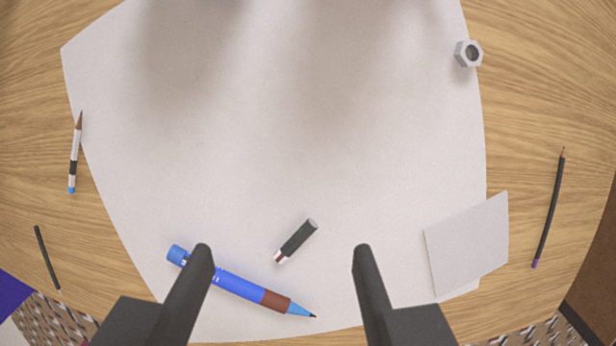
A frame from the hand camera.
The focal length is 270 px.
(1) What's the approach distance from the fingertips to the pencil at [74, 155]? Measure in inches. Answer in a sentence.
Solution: The gripper's remaining advance to be level with the pencil at [74, 155] is 3.3in.
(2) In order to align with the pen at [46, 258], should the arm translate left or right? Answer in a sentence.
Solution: To center on the pen at [46, 258], the arm must translate left.
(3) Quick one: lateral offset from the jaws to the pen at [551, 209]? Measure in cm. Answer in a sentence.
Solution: The sideways correction needed to align the end effector with the pen at [551, 209] is 26.6cm to the right.
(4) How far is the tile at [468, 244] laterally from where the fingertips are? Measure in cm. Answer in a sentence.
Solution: The arm's lateral step to align the jaws with the tile at [468, 244] is 15.8cm to the right.
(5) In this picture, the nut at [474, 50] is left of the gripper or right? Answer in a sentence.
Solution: For alignment with the nut at [474, 50], the direction of travel is right.
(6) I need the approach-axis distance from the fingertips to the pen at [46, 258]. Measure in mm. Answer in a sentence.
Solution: The pen at [46, 258] lies ahead of the gripper tips, along the gripper axis, by 82mm.
